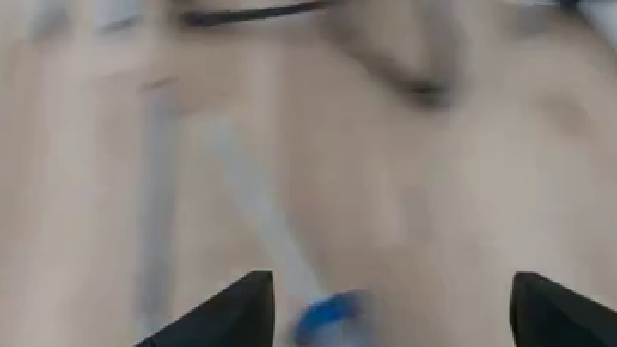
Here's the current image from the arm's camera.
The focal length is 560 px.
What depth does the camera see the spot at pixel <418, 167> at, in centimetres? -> 22.3
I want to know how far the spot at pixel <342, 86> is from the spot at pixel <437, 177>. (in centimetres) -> 6.1
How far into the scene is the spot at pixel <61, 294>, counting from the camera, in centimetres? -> 23.0
